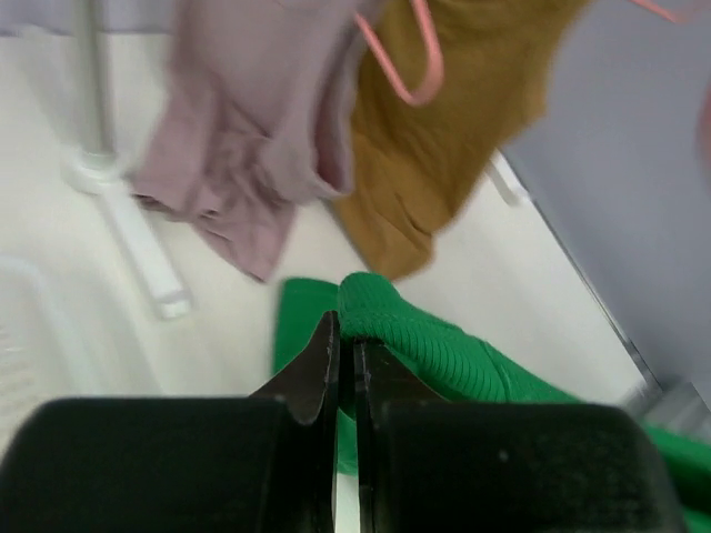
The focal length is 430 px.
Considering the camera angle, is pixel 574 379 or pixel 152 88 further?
pixel 574 379

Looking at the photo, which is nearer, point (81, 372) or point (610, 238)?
point (81, 372)

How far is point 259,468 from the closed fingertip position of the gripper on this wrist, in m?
0.116

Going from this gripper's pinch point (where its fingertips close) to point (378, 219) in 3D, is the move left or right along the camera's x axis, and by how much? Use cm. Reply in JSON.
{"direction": "right", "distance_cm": 2.8}

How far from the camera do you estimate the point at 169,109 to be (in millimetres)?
495

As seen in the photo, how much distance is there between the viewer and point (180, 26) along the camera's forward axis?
448 millimetres

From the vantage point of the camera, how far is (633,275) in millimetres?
678

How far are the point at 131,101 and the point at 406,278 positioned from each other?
1.284 ft

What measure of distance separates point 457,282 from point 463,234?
80mm

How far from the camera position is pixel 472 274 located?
0.588 m

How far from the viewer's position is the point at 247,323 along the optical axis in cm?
44.9

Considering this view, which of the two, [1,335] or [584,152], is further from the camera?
[584,152]

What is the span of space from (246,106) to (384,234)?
0.698 feet

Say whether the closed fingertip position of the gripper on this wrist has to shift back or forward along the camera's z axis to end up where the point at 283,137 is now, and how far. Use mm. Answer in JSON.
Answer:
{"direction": "forward", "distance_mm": 203}

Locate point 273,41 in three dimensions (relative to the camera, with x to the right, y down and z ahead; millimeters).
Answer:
(-70, -191, 359)

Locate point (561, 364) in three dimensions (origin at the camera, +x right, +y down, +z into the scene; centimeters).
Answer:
(27.6, 12.7, 58.1)

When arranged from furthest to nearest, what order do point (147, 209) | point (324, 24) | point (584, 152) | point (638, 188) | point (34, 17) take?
1. point (584, 152)
2. point (638, 188)
3. point (34, 17)
4. point (147, 209)
5. point (324, 24)

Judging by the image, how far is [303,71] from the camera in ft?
0.965

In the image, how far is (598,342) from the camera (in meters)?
0.623

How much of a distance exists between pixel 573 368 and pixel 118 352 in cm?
55.3

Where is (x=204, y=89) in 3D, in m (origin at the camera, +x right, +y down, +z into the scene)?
(-0.175, -0.209, 0.495)

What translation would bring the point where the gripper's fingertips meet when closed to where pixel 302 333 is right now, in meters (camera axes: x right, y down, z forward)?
(-0.055, 0.047, 0.304)

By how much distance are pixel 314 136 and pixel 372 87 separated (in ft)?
0.666

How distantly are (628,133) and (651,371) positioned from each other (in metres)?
0.363

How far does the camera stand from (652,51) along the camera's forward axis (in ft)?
1.845

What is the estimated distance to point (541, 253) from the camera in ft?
2.155

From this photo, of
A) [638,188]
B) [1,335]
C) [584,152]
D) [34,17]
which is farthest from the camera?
[584,152]
